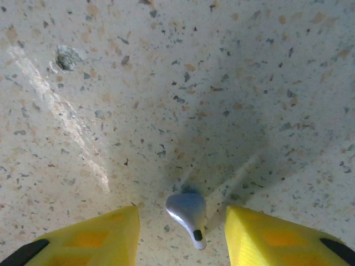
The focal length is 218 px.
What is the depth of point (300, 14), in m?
0.065
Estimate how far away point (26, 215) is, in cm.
10.2
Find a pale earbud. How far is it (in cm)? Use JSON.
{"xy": [186, 209], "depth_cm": 8.4}
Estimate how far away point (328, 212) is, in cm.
9.4
